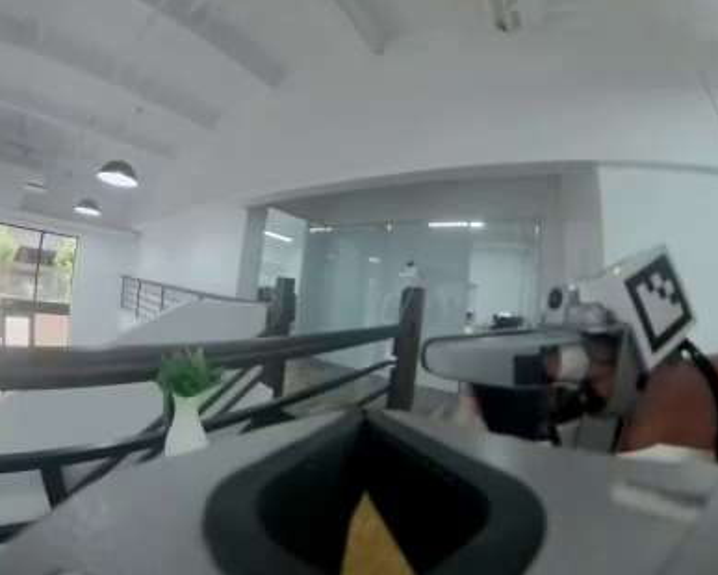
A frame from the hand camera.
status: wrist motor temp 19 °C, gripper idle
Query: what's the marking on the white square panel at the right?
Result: black and white fiducial-style marker
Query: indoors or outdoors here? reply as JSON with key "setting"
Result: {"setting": "indoors"}
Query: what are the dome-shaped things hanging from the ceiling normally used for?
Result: They're pendant lamps, used to light the room.
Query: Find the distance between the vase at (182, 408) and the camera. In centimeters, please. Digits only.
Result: 53
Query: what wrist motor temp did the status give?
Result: 19 °C
